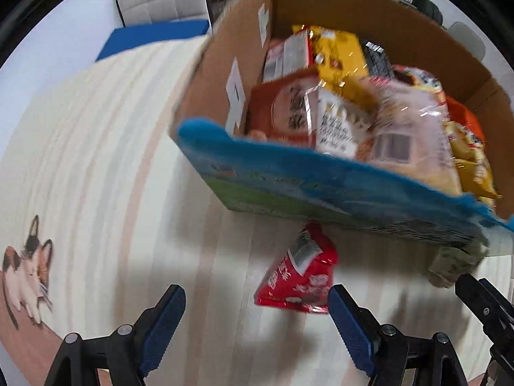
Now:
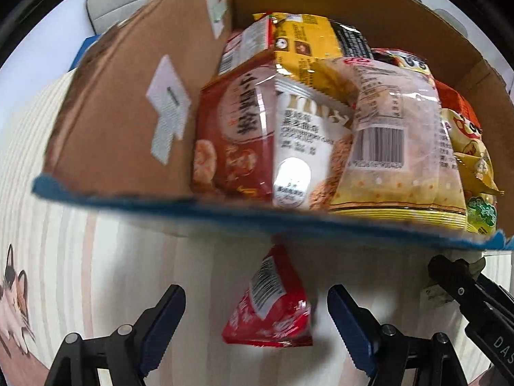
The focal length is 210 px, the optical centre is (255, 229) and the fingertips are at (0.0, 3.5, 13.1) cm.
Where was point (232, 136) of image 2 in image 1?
[284, 130]
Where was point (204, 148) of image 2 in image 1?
[257, 137]
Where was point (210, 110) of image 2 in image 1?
[262, 107]
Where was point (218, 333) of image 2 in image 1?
[252, 295]
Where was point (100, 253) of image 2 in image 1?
[143, 221]
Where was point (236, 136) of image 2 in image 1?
[287, 130]
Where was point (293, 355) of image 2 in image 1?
[316, 323]
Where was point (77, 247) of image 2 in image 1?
[119, 215]
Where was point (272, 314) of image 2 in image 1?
[308, 274]
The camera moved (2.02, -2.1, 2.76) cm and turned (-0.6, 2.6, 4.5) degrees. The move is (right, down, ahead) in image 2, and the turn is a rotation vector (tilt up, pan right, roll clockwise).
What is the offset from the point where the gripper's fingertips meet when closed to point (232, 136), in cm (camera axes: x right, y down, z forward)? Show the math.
In image 1: (284, 130)
Lens distortion: too large to triangulate
Depth ≈ 11.2 cm
Right of the camera ≈ -1.3 cm
Down from the camera ≈ -5.3 cm
From the fingertips = (right, down, depth) - fingertips = (-1.3, -5.3, 11.2) - (0.0, 3.5, 13.1) = (-1.3, -8.8, -1.9) cm
Would closing now pinch that exact spot? no
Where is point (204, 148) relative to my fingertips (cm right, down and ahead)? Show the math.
In image 1: (257, 137)
Lens distortion: too large to triangulate
Depth ≈ 12.0 cm
Right of the camera ≈ -3.1 cm
Down from the camera ≈ -4.9 cm
From the fingertips = (right, down, depth) - fingertips = (-3.1, -4.9, 12.0) - (0.0, 3.5, 13.1) = (-3.1, -8.4, -1.1) cm
Would closing now pinch that exact spot? no
